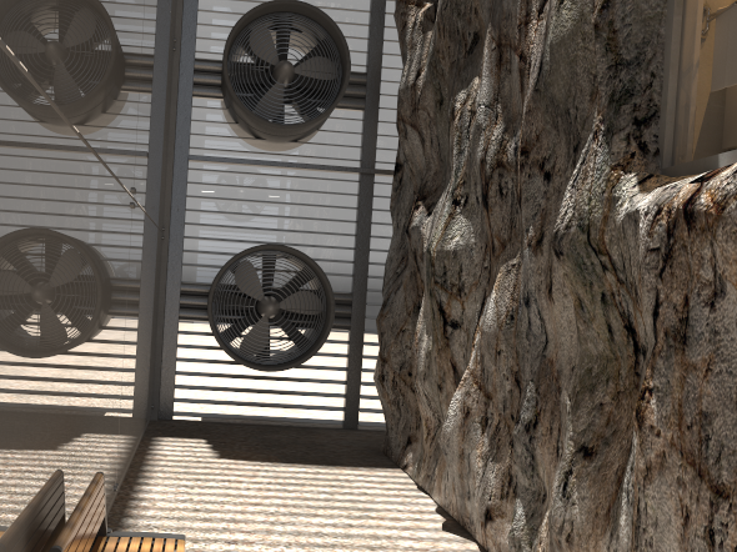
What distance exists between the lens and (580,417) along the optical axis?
21.2 feet

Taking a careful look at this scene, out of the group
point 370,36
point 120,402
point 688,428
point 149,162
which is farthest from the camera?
point 370,36

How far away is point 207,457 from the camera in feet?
39.0

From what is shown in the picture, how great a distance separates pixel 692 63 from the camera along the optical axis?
18.9 ft

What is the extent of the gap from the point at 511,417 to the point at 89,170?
154 inches

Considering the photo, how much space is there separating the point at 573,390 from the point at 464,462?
2400mm

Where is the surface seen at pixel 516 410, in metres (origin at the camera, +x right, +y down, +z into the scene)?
(1.08, 0.98, 8.10)

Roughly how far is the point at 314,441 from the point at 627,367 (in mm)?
8121

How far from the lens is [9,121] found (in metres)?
3.42

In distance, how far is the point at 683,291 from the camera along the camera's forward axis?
4.99 meters

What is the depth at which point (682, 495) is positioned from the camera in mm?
4929

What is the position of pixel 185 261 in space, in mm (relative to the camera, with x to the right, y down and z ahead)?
(-2517, -197, 15150)

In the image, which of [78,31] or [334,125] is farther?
[334,125]

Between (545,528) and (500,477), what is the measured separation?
1.03 meters

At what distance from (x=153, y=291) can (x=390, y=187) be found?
4080 millimetres

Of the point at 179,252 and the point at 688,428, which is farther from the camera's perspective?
the point at 179,252

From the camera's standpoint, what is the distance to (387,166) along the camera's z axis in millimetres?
15565

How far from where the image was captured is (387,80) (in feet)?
51.1

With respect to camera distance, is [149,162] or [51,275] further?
[149,162]

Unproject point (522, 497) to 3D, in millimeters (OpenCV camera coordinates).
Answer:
(1066, 1535, 7662)

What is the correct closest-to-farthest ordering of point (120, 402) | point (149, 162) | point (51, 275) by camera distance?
point (51, 275), point (120, 402), point (149, 162)

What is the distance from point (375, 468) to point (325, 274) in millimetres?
2974

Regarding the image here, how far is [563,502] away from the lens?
643cm
